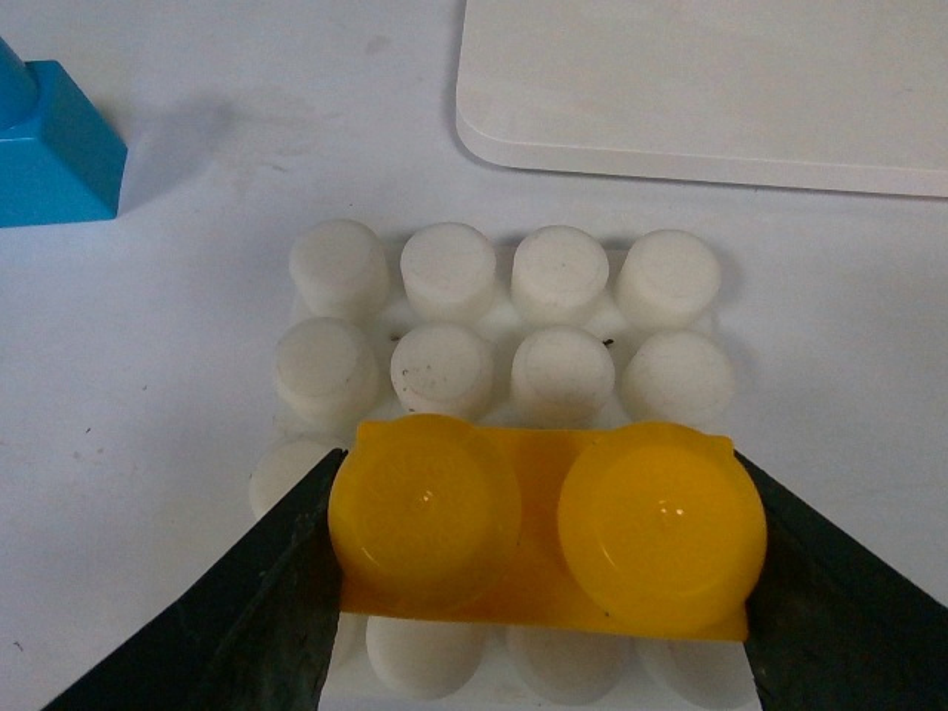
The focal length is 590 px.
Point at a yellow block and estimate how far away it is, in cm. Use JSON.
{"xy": [627, 529], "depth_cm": 7.3}
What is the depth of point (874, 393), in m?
0.18
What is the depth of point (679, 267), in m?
0.17
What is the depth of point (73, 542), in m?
0.16
